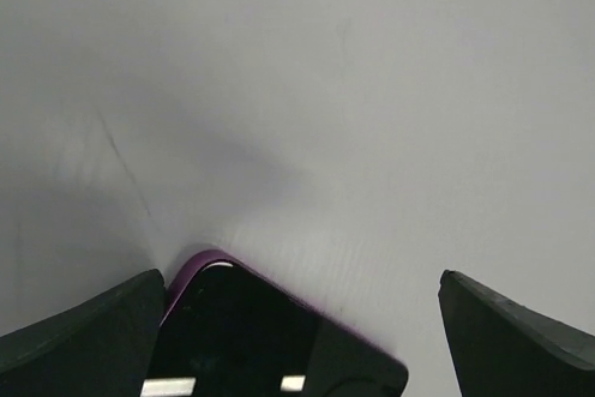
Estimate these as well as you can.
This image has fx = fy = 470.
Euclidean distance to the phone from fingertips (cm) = 5.7
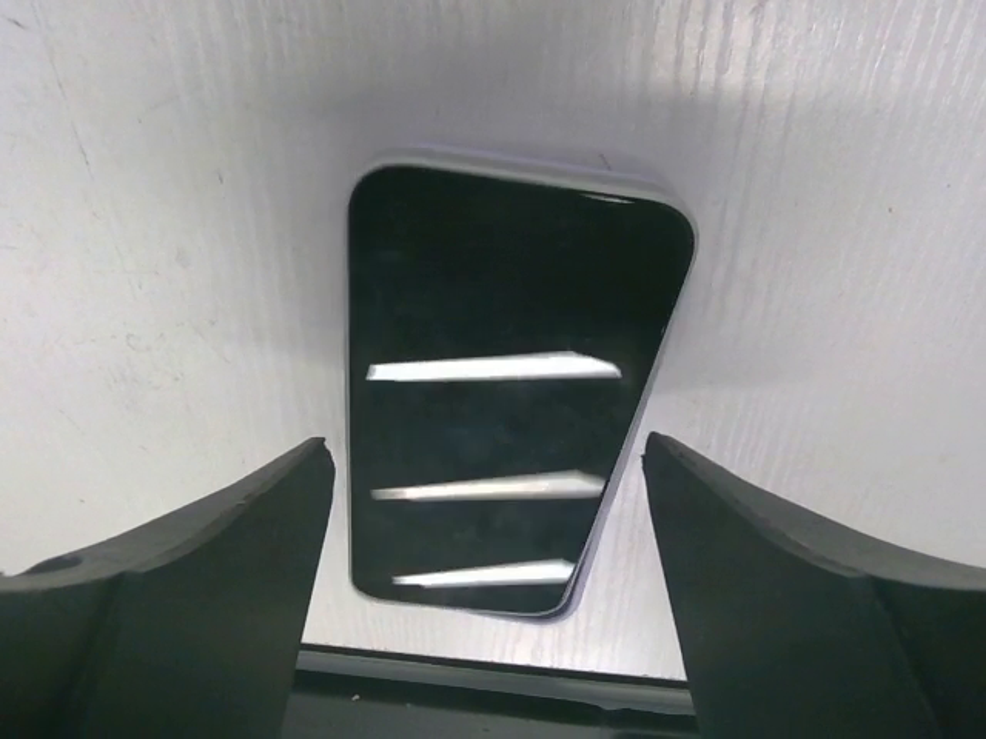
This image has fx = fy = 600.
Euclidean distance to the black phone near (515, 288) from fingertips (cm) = 4.1
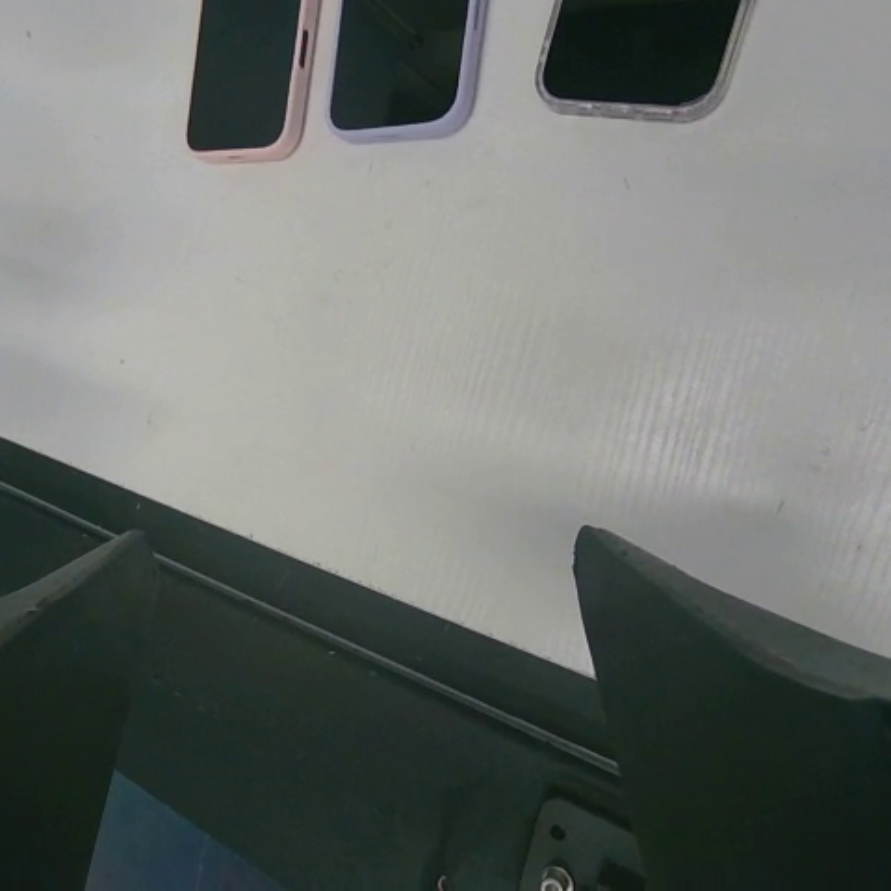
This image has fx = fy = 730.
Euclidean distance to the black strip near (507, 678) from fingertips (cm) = 19.7
